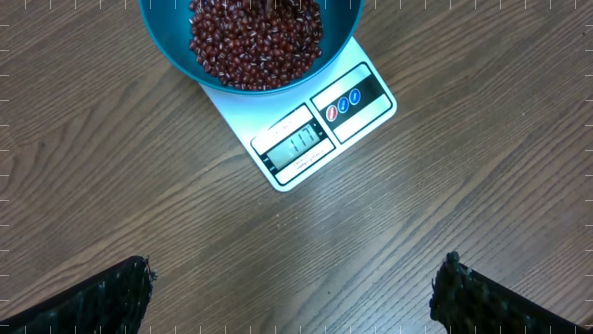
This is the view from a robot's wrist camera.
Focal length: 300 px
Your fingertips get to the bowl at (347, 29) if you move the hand 40 mm right, 66 mm up and 192 mm forward.
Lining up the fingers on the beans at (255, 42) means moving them 38 mm left and 55 mm up.
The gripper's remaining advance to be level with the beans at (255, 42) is 218 mm.
